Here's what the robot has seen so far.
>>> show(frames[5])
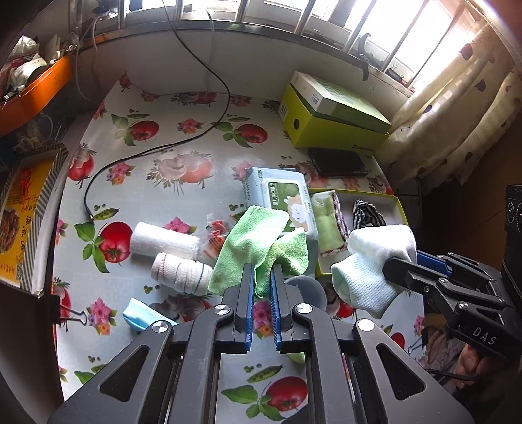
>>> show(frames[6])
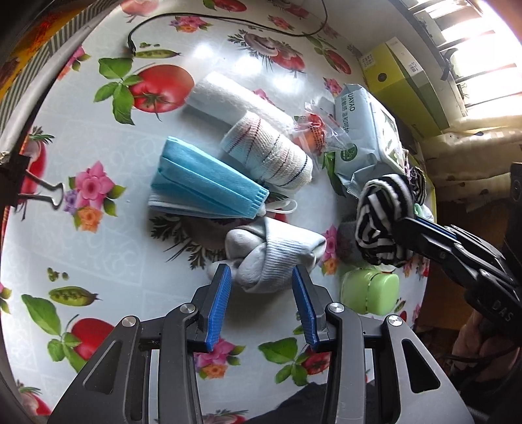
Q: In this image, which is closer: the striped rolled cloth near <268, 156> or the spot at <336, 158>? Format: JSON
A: {"estimate": "striped rolled cloth near <268, 156>"}
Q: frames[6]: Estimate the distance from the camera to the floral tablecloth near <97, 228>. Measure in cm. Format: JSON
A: {"estimate_cm": 12.0}
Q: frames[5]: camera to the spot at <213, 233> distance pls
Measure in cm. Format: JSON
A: {"estimate_cm": 27.7}
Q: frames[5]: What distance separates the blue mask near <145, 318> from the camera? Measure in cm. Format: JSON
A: {"estimate_cm": 18.8}
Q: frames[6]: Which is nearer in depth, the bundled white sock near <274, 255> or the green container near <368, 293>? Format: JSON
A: {"estimate": "bundled white sock"}
